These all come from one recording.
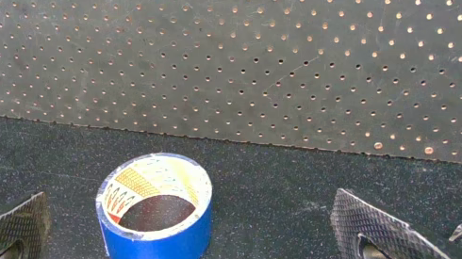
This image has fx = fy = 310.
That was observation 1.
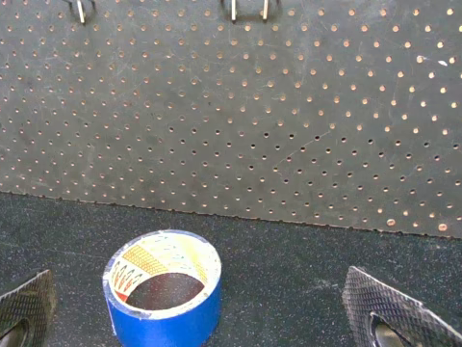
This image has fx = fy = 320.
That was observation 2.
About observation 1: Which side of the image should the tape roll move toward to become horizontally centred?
Right.

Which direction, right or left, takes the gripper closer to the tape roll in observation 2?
Left.

